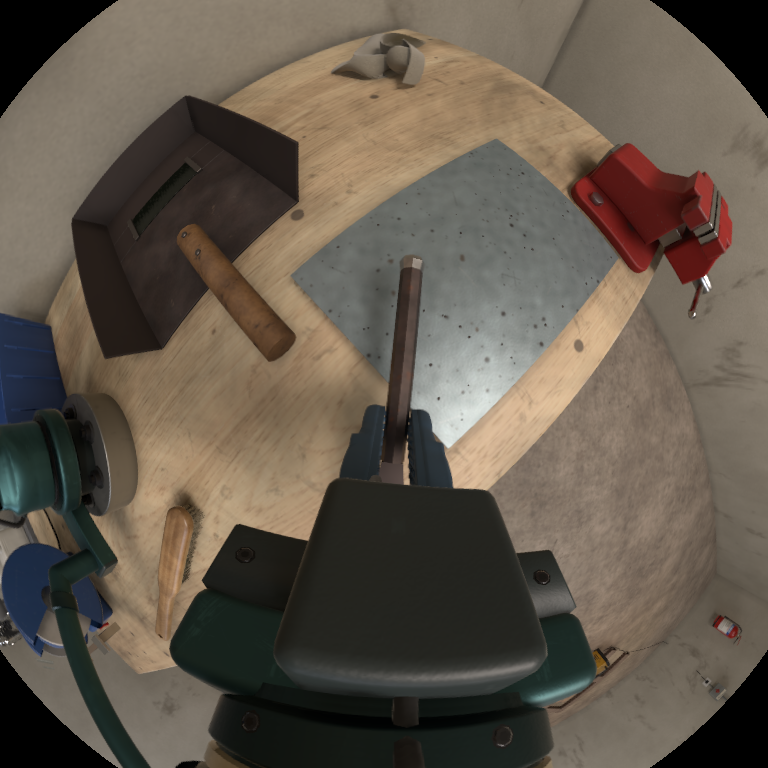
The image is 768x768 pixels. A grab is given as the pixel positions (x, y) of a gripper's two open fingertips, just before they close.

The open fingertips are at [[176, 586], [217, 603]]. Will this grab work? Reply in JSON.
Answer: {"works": false, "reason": "finger_hits_object"}

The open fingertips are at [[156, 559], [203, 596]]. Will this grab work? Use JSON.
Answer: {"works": true}

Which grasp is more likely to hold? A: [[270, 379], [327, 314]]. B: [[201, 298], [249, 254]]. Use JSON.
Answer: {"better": "B", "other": "off_balance"}

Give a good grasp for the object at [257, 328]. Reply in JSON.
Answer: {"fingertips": [[214, 305], [251, 265]]}

